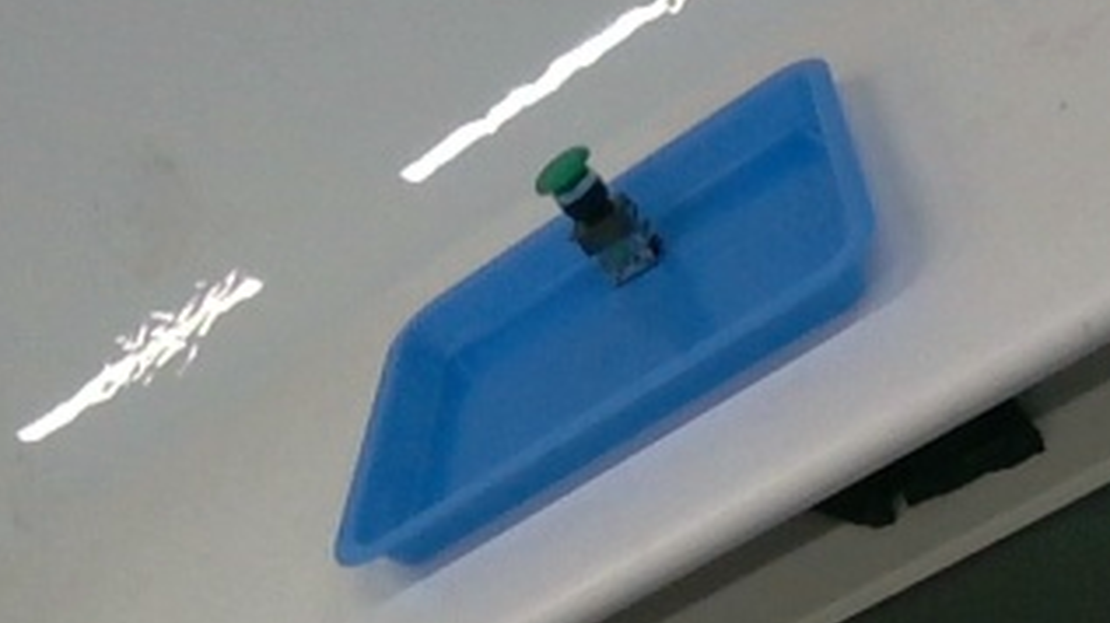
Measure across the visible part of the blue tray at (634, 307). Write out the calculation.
True span ≈ 32.0 cm
Opposite edges: (350, 490), (857, 165)
Span in the image = √((857 − 350)² + (490 − 165)²) = 602 px
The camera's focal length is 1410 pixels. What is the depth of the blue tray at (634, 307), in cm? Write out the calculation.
Depth = focal length × true span / span in the image = 1410 × 32.0 / 602 = 75.0 cm
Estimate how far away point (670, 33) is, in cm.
98.7
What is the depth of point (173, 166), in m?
1.079
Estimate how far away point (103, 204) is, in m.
1.098
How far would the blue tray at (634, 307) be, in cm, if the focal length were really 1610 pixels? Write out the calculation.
Depth = focal length × true span / span in the image = 1610 × 32.0 / 602 = 85.6 cm
